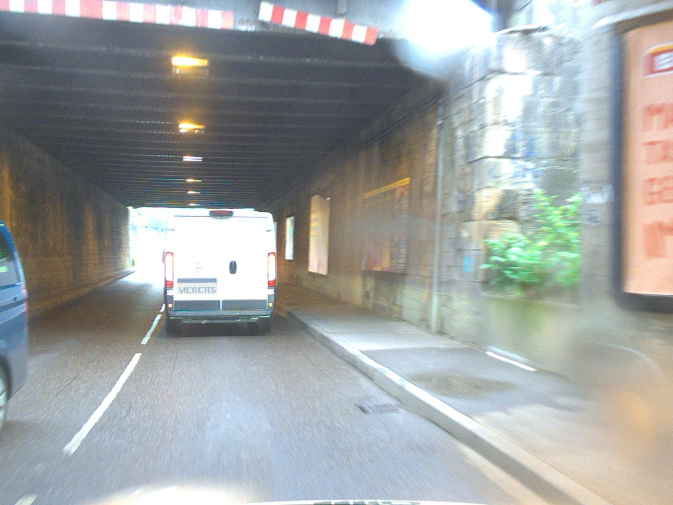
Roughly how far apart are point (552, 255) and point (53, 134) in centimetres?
1568

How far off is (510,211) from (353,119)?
24.6ft

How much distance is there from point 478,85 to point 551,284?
323 cm

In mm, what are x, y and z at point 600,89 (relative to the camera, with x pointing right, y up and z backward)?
(2780, 1639, -7176)

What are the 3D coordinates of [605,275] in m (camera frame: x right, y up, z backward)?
(2.81, -0.23, -7.12)

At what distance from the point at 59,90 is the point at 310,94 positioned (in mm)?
5217

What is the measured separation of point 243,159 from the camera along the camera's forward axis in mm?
23434

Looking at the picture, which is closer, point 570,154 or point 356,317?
point 570,154

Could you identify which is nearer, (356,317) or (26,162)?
(356,317)

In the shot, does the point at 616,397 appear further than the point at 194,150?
No

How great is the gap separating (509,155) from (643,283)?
3561mm

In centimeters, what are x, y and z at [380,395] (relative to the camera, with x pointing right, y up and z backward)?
(50, -153, -763)

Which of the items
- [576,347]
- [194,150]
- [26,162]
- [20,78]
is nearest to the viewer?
[576,347]

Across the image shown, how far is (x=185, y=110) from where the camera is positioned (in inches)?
620

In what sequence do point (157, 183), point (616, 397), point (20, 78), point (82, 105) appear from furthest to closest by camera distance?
1. point (157, 183)
2. point (82, 105)
3. point (20, 78)
4. point (616, 397)

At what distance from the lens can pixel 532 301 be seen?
8.55 meters

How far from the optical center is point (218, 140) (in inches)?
803

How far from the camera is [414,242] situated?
13114 millimetres

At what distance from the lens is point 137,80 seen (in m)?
12.7

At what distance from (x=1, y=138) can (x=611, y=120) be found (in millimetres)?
14345

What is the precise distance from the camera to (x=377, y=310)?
15578mm

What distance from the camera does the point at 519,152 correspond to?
9.89m

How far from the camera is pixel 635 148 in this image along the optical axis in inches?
270
